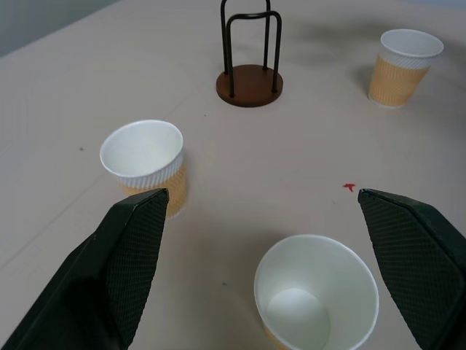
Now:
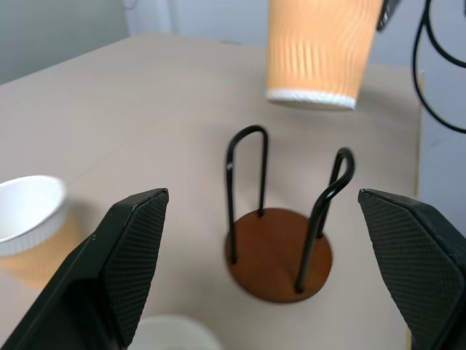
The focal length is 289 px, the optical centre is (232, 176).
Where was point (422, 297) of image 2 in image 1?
on the gripper
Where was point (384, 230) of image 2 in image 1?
on the gripper
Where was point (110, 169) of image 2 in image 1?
[181, 113]
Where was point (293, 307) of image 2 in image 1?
hidden
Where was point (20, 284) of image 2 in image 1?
hidden
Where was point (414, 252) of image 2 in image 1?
on the gripper
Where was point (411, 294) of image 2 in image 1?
on the gripper
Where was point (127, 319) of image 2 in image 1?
on the gripper
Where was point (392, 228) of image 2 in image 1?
on the gripper
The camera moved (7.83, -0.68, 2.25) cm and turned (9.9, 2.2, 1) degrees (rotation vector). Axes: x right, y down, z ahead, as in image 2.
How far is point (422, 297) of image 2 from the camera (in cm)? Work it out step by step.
Match in image 1: it moves with the camera, so can't triangulate
Depth ≈ 6.9 cm
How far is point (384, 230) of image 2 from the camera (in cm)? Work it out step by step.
Match in image 1: it moves with the camera, so can't triangulate
Depth ≈ 8.7 cm
